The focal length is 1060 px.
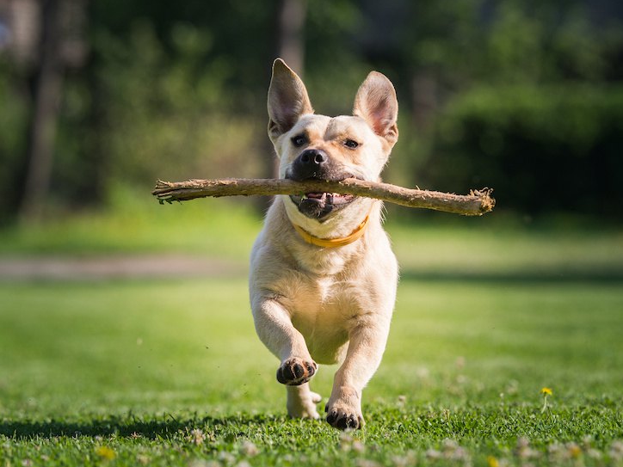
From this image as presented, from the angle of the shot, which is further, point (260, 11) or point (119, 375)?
point (260, 11)

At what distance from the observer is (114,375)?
406 inches

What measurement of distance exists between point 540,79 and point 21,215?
22769 millimetres

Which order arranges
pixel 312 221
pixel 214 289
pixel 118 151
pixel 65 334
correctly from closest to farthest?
1. pixel 312 221
2. pixel 65 334
3. pixel 214 289
4. pixel 118 151

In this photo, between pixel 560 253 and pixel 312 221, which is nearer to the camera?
pixel 312 221

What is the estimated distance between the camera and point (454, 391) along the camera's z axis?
8011 mm

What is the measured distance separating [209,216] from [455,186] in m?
7.65

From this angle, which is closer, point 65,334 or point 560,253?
point 65,334

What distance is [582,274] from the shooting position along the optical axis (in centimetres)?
2043

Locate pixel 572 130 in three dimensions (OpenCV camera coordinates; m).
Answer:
(7.52, -2.97, 30.51)

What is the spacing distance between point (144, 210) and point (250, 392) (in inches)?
771

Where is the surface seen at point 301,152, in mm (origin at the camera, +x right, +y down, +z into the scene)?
(-58, -474, 6230)

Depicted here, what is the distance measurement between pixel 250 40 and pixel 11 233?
567 inches

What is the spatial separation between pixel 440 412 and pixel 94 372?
16.2ft

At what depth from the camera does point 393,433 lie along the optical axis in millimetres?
5693

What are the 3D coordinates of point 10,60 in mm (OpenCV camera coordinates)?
(-8960, -5155, 31866)

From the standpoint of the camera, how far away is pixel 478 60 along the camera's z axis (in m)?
42.3

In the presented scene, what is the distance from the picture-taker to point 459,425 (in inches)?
235

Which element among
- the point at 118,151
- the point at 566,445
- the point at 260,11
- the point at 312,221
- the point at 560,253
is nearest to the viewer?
the point at 566,445

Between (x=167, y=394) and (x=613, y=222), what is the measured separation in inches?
920

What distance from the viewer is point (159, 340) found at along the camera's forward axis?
1309 centimetres

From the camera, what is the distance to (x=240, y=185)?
20.3 ft

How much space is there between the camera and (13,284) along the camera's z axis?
1991 centimetres
